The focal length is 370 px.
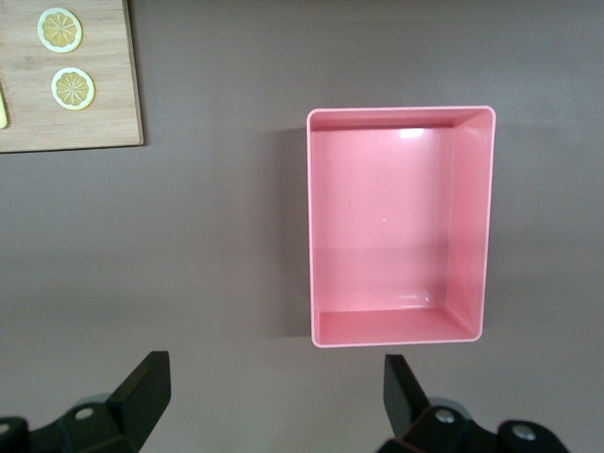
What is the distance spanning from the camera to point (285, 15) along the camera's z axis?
0.527 meters

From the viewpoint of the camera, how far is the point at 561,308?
2.026 ft

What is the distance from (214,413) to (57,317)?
309 millimetres

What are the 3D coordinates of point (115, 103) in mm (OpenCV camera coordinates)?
(-274, -181, 527)

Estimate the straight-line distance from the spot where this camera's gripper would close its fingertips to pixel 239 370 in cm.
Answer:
50.3

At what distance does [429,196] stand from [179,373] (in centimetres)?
50.9

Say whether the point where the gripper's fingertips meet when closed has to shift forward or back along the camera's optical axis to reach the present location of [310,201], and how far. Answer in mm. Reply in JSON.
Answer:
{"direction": "forward", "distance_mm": 309}

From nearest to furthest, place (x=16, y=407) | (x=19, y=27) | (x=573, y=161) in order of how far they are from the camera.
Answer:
1. (x=19, y=27)
2. (x=573, y=161)
3. (x=16, y=407)

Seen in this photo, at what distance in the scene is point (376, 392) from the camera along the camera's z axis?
2.087 ft

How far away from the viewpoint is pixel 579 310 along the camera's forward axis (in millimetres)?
619

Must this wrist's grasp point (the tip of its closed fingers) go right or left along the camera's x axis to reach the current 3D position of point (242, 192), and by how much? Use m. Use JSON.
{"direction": "left", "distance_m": 0.086}

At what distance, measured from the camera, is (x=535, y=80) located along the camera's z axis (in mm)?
552

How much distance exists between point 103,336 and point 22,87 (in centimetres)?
39.8

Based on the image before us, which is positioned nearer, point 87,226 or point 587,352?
point 87,226

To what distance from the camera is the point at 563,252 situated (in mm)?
600

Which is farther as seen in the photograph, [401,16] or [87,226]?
[87,226]

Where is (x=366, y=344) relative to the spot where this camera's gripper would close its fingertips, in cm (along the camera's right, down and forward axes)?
(9.8, 10.4, 34.6)

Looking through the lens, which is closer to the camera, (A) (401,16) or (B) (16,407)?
(A) (401,16)

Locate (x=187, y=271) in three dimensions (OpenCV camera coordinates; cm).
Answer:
(-18.9, 7.0, 58.9)

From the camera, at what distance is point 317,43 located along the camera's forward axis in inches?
21.05

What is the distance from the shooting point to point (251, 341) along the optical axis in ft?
2.010

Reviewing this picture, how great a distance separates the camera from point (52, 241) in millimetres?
573

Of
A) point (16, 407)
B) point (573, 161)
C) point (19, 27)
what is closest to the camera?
point (19, 27)

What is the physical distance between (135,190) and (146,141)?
3.06 inches

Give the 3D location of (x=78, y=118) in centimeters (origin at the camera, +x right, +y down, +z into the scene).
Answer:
(-33.0, -16.0, 52.9)

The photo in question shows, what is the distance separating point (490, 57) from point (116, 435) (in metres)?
0.638

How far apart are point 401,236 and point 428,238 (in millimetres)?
45
